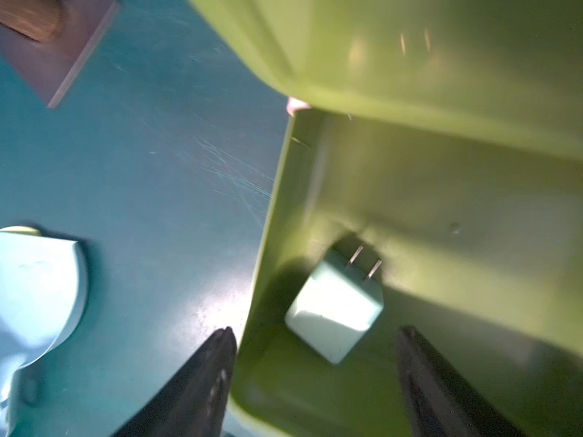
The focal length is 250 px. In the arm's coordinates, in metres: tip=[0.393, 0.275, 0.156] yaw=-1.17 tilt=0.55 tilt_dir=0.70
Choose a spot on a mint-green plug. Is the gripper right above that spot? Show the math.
Mint-green plug: pixel (334, 306)
Spot straight below the gripper: (332, 309)
Offset right in the picture ≈ 0.001 m
Offset up in the picture ≈ 0.003 m
Picture right, in the arm's axes = (cos(yaw), sin(yaw)) = (cos(-1.17), sin(-1.17)) = (0.390, -0.921)
Picture up, in the arm's axes = (-sin(yaw), cos(yaw)) = (0.921, 0.390)
Move = offset right * picture right + offset up * picture up = 0.001 * (0.390, -0.921) + 0.003 * (0.921, 0.390) = (0.003, 0.000) m
Goal = tip + move = (0.393, 0.275) + (0.003, 0.000) = (0.396, 0.275) m
Distance to move = sqrt(0.003^2 + 0.000^2) = 0.003 m
Lined up (within 0.02 m)? 0.003 < 0.02, so yes
